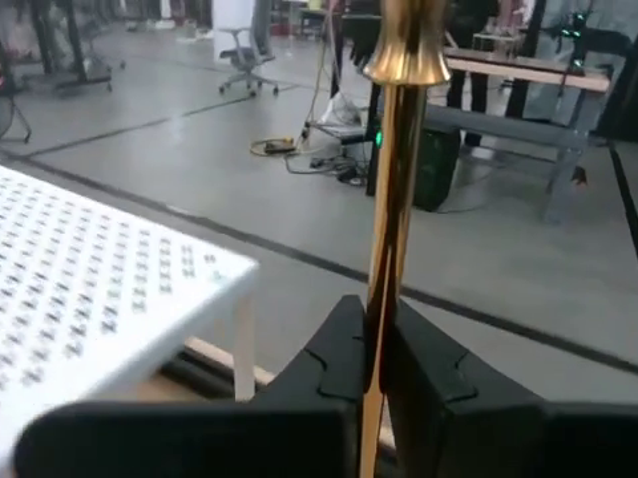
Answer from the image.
Which of the spot at pixel (x=505, y=55) and the spot at pixel (x=45, y=401) is at the front, depth-wise?
spot at pixel (x=45, y=401)

What's the camera depth reading for the spot at pixel (x=7, y=352)? Use centimeters.
17

Which lies at the greater depth: the spot at pixel (x=394, y=163) or the spot at pixel (x=201, y=67)?
spot at pixel (x=201, y=67)

What's the straight distance from the spot at pixel (x=7, y=352) over to the spot at pixel (x=628, y=156)? Use centimeters.
482

